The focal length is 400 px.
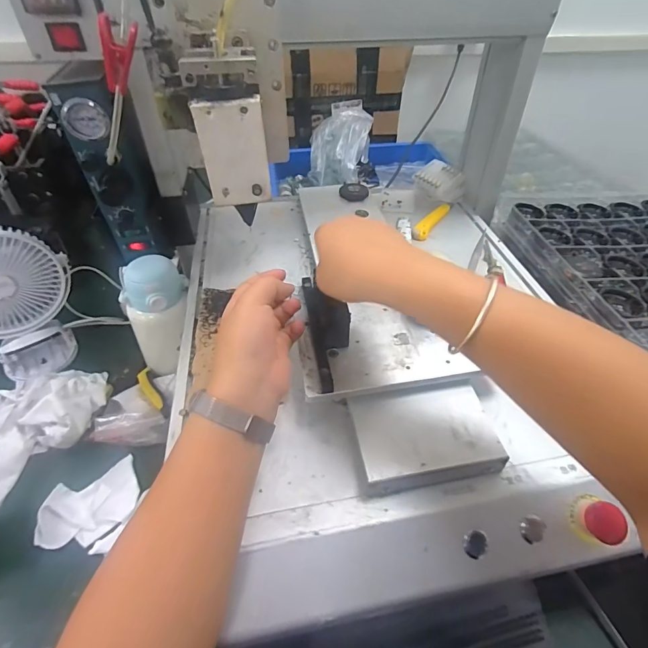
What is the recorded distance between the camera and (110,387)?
1.880 feet

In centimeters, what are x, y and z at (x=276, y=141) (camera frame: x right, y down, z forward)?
(-5.0, -19.7, 40.6)

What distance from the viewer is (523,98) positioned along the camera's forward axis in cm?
50.5

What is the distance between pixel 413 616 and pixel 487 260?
1.352ft

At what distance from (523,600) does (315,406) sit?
10.57 inches

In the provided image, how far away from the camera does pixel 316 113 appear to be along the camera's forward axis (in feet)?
2.979

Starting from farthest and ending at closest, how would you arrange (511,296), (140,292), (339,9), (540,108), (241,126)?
(540,108)
(140,292)
(339,9)
(241,126)
(511,296)

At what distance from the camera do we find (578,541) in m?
0.338

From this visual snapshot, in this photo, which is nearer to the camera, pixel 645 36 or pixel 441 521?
pixel 441 521

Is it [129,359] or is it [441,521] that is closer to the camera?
[441,521]

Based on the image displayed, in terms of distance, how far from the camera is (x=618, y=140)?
122.9cm

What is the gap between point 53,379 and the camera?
1.820 feet

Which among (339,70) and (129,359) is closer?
(129,359)

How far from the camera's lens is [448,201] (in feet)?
2.100

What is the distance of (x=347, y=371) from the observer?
380mm

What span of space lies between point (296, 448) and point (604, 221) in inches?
22.36

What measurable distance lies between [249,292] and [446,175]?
486mm

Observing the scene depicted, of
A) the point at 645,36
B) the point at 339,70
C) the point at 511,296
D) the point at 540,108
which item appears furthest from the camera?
the point at 540,108

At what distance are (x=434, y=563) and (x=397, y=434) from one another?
96mm

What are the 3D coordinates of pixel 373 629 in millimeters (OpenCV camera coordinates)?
(46, 273, 395)

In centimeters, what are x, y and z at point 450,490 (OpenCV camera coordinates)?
(10.6, 13.4, 34.6)

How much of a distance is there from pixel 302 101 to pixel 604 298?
0.758m

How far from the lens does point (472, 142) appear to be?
615mm
